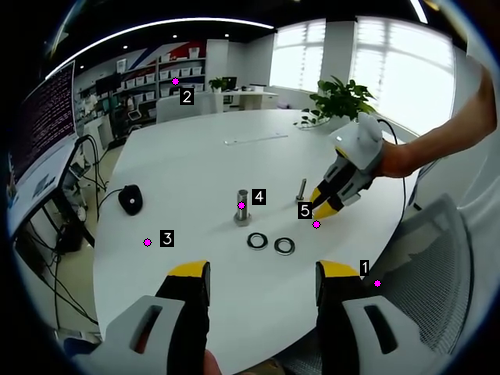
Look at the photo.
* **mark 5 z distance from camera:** 31.5 cm
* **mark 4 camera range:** 27.8 cm
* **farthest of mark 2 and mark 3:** Mark 2
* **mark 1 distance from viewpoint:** 20.1 cm
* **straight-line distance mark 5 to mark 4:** 15.5 cm
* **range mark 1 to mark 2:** 497.4 cm
